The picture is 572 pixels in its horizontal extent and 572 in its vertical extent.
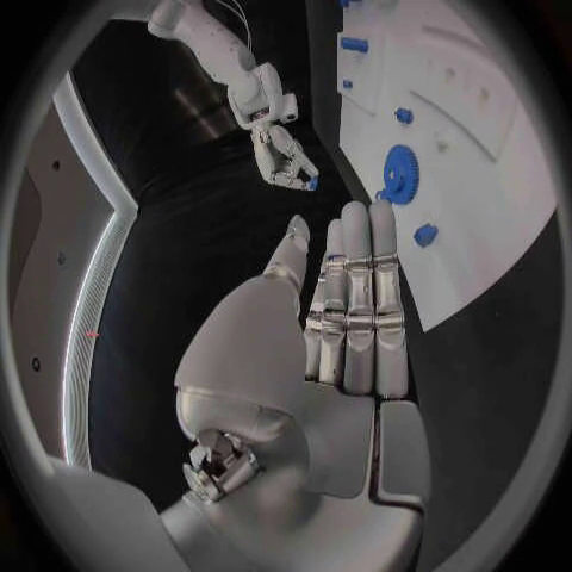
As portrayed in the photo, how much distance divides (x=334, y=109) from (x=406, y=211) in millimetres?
307

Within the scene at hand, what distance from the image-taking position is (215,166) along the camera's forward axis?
1143mm

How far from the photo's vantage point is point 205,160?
107.4 cm

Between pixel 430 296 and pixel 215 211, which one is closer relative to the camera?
pixel 430 296

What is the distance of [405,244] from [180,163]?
4.984 feet

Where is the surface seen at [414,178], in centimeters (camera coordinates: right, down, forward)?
(13.7, -9.5, 13.1)

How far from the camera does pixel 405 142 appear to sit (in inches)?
5.15

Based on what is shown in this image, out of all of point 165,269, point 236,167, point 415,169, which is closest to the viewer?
point 415,169

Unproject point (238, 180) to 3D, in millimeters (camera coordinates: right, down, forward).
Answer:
(-358, -600, 1024)

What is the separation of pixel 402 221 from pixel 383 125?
0.364 feet

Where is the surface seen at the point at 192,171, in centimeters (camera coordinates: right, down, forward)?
(-81.5, -77.5, 108.4)

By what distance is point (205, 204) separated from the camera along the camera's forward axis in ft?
3.15

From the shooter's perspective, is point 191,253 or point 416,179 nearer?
point 416,179

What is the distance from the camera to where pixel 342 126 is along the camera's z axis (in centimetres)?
28.1

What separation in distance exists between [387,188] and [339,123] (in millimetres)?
244

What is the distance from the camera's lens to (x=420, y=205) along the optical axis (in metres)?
0.14

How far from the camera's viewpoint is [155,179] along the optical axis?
3.177 ft

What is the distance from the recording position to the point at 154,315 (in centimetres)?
68.0

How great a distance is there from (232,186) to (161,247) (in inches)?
23.12

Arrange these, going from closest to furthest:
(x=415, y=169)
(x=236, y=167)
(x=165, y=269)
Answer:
(x=415, y=169) → (x=165, y=269) → (x=236, y=167)

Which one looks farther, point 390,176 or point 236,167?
point 236,167

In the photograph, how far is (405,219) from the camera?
0.17m

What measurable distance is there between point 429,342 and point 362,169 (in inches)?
9.96
